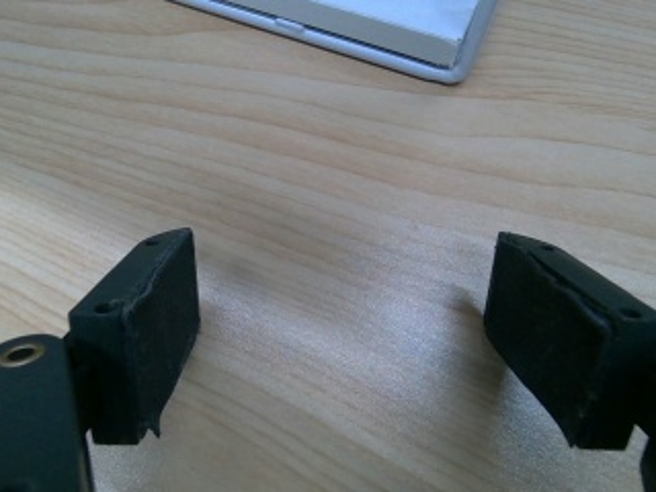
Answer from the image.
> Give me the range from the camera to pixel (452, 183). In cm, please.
About 12.5 centimetres
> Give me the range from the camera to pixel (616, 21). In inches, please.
About 6.4 inches
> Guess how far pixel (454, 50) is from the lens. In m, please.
About 0.131 metres
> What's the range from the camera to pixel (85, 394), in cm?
About 6.1 centimetres
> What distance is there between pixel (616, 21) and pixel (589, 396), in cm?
About 15.5 centimetres
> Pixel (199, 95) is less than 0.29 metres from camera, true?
Yes
